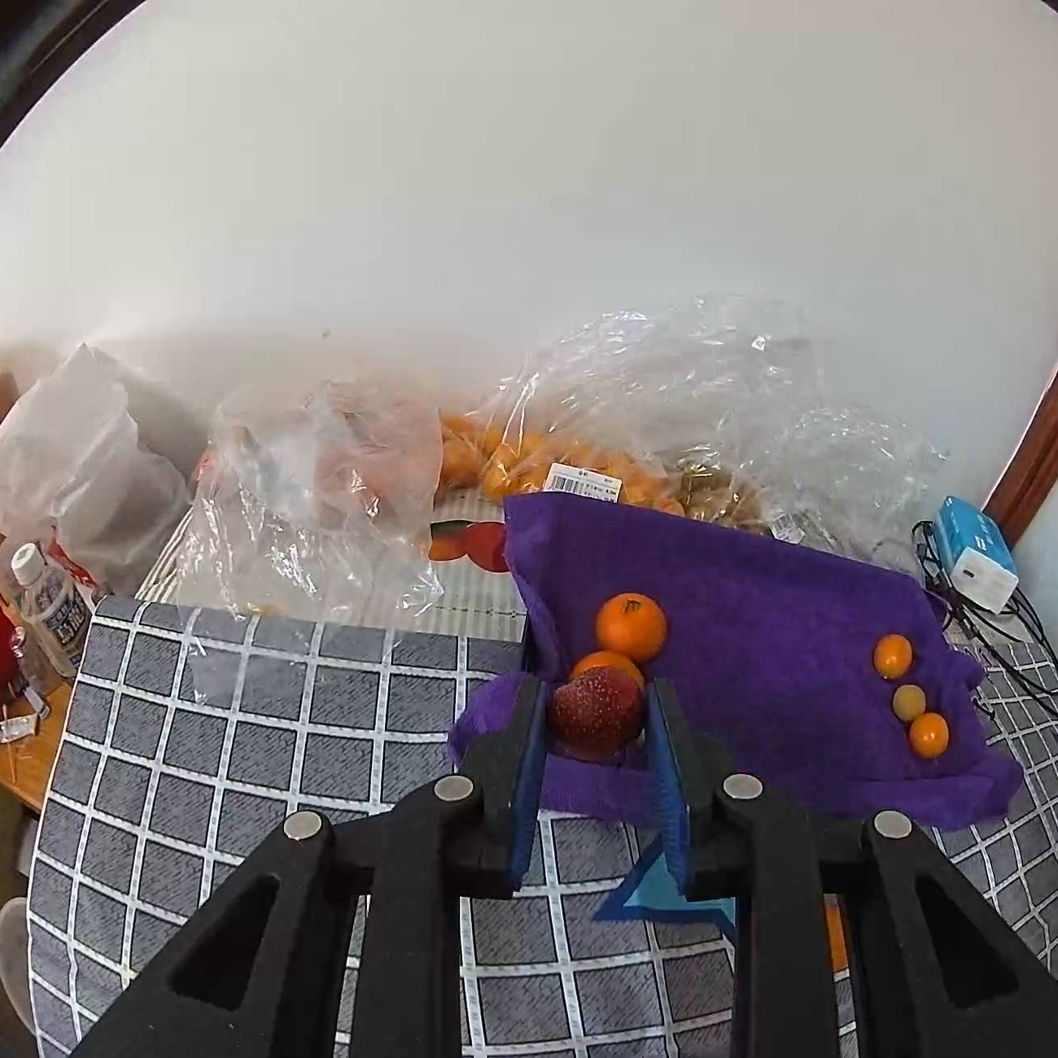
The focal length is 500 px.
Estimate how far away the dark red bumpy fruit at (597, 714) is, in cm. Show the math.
Actual span ≈ 2.0 cm
Endpoints: (581, 677), (616, 756)
Span in pixels = √((616 − 581)² + (756 − 677)²) = 86 px
Distance from the camera = focal length × actual span ÷ span in pixels = 500 × 2.0 ÷ 86 = 11.6 cm
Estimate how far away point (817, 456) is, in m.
0.425
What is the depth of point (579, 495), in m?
0.356
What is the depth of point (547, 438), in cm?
38.8
